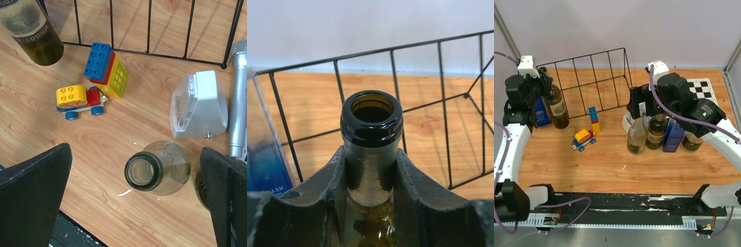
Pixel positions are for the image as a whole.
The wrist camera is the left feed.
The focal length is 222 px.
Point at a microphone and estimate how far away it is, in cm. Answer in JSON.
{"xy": [240, 98], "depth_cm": 42.5}
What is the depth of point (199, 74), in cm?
28.0
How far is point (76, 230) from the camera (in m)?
0.471
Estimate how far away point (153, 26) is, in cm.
52.4
